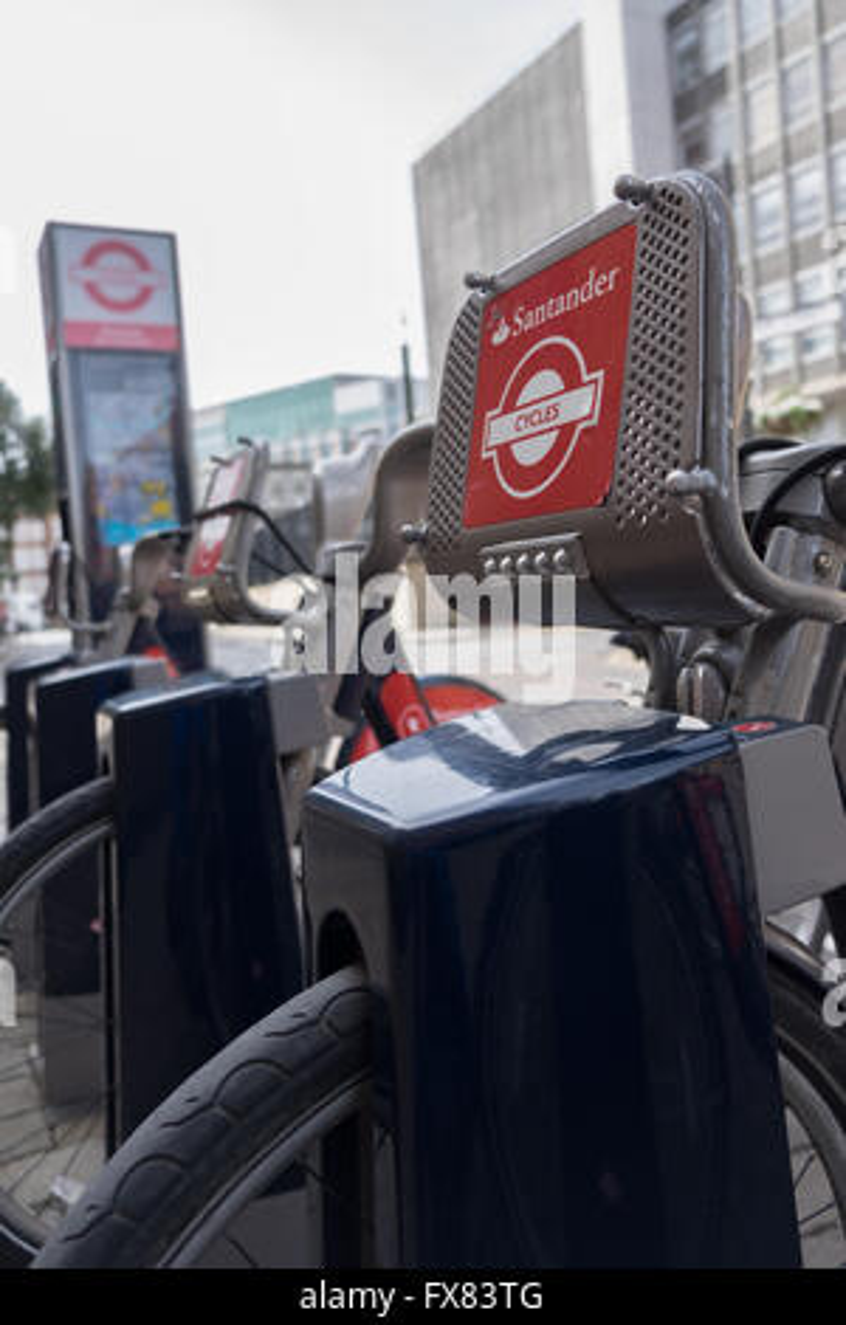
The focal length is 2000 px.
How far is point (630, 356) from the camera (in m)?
1.952
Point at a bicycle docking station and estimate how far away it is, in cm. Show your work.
Position in the image: (559, 990)
Edges: (480, 714), (644, 1261)
Span in pixels = sqrt((644 - 480)^2 + (1261 - 714)^2) = 571 px
True span ≈ 48.8 cm
Distance = focal length * true span / span in pixels = 2000 * 48.8 / 571 = 170.9 cm
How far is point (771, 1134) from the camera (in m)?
1.759
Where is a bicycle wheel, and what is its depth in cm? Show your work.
Position in the image: (249, 1154)
Edges: (38, 1267), (368, 1052)
Span in pixels = sqrt((368 - 38)^2 + (1267 - 1052)^2) = 394 px
True span ≈ 33.6 cm
Distance = focal length * true span / span in pixels = 2000 * 33.6 / 394 = 170.6 cm
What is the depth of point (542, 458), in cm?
206.1
